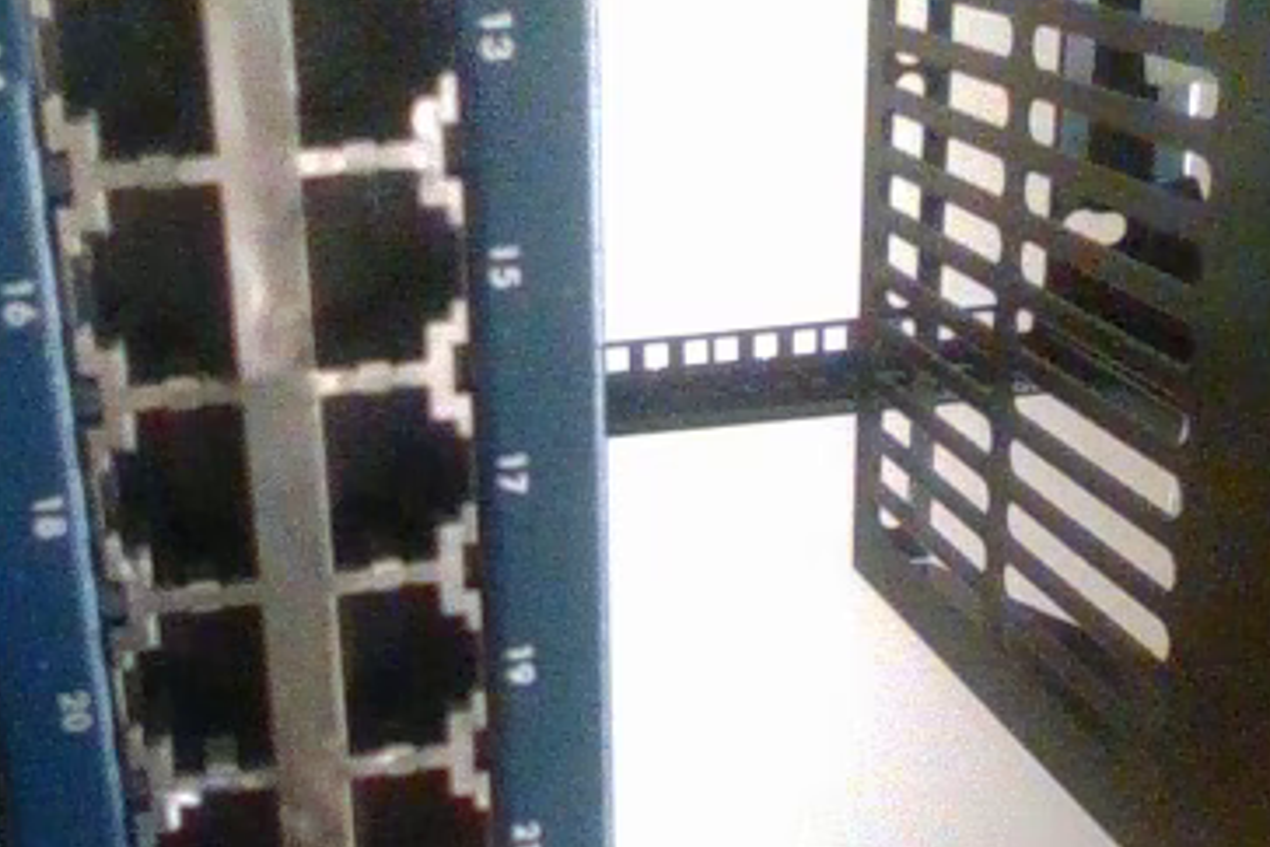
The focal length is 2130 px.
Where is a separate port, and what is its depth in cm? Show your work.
Location: (397, 460)
Endpoints: (392, 394), (406, 558)
Size in the image = sqrt((406 - 392)^2 + (558 - 394)^2) = 165 px
Actual size: about 1.1 cm
Depth = focal length * actual size / size in the image = 2130 * 1.1 / 165 = 14.2 cm
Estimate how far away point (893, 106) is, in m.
0.562
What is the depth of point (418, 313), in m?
0.142
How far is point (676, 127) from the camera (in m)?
2.729
